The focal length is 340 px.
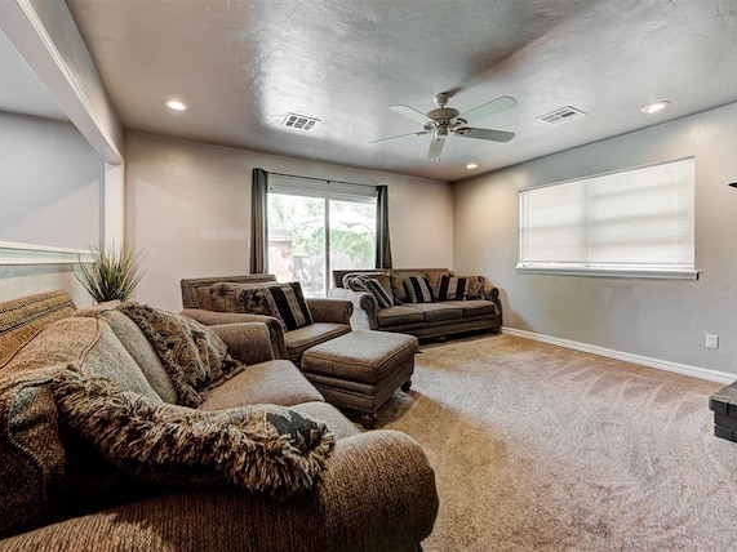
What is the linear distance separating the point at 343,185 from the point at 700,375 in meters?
4.43

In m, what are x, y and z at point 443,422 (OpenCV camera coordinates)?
(0.50, 0.98, 2.30)

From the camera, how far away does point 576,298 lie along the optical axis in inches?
164

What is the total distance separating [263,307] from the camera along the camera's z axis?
2832 millimetres

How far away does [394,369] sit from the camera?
242 cm

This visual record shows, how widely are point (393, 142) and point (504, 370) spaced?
2.72m

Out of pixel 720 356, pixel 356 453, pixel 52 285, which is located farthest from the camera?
pixel 720 356

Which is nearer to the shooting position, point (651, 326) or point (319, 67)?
point (319, 67)

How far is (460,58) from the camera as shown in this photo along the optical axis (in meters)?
2.29

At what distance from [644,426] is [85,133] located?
4.40 metres

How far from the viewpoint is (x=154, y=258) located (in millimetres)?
3714

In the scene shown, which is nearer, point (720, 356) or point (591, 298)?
point (720, 356)

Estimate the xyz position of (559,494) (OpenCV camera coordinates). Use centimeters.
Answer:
(89, 101, 160)

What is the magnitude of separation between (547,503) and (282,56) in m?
2.94

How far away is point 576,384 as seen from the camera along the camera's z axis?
9.71ft

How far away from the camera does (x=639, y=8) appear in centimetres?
186

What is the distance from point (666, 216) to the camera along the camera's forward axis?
346 cm

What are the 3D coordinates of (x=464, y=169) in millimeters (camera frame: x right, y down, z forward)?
(1425, -1590, 5139)

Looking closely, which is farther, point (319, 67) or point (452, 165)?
point (452, 165)

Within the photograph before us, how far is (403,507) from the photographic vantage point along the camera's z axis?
2.27ft

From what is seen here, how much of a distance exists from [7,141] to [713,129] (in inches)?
247

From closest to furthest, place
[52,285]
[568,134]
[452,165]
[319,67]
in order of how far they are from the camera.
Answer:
[52,285]
[319,67]
[568,134]
[452,165]

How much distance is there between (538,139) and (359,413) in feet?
11.6
